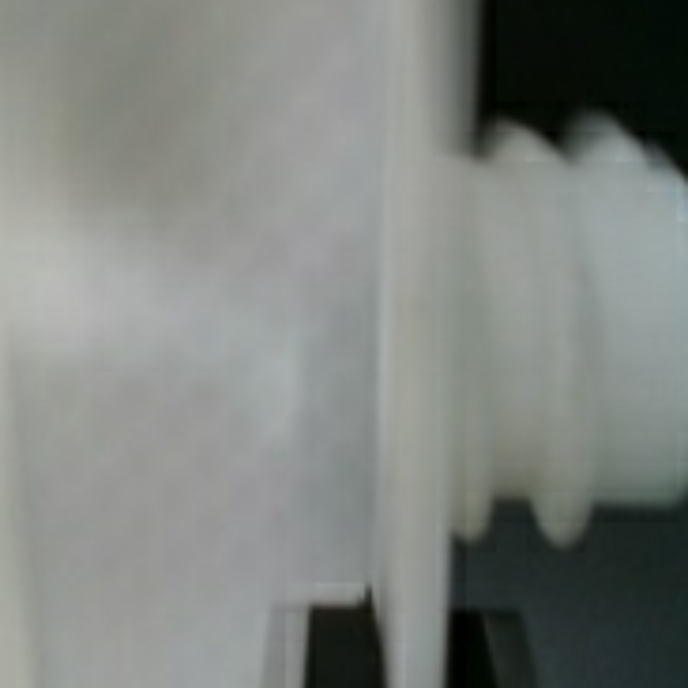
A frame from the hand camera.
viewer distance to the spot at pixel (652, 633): 0.11m
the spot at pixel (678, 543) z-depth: 0.10m
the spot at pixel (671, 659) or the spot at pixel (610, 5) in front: The spot at pixel (610, 5)
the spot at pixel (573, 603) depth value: 0.11m
